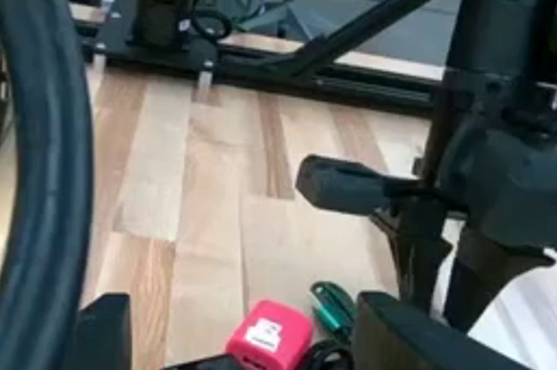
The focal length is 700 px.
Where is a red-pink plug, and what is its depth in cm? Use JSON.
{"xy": [271, 340], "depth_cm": 34.7}
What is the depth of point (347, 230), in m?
0.518
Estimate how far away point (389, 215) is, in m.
0.371
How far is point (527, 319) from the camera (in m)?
0.460
